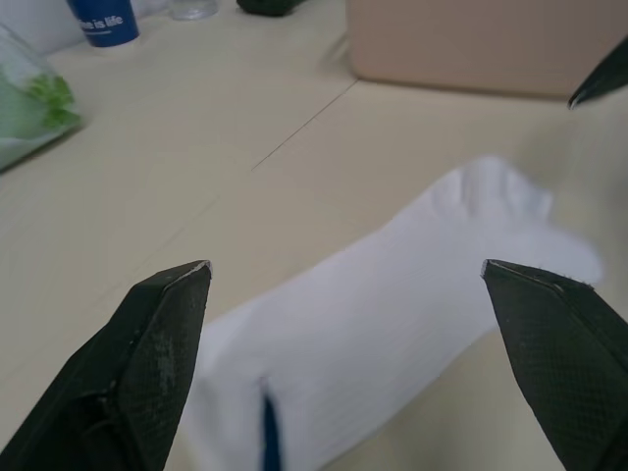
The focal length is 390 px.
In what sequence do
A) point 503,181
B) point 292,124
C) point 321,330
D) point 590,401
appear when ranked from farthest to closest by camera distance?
point 292,124, point 503,181, point 321,330, point 590,401

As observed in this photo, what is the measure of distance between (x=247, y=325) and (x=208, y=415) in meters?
0.043

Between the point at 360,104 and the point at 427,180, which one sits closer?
the point at 427,180

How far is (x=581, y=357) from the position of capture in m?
0.065

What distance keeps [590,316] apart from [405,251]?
14.0 centimetres

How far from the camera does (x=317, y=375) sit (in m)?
0.163

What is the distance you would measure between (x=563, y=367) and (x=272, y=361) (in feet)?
0.401

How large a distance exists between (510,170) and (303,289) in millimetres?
154

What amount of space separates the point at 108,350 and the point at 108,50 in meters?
0.531

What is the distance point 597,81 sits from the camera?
17.2 centimetres

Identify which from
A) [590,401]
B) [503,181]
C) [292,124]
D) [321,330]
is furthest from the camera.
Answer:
[292,124]

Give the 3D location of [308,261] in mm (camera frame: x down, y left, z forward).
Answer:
(16, 1, 209)

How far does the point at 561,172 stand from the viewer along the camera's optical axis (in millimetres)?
236

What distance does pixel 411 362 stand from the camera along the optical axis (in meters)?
0.162

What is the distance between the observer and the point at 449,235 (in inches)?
8.27

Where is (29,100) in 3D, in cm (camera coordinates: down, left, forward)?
(-10.3, 21.9, 30.1)

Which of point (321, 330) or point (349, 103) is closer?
point (321, 330)

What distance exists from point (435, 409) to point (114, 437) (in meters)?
0.121

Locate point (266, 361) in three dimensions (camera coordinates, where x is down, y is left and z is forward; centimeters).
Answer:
(5.6, 1.9, 16.9)

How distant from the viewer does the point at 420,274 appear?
0.194 metres

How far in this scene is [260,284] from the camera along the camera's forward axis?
202mm

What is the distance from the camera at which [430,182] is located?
0.244 meters

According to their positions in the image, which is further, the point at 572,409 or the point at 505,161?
the point at 505,161
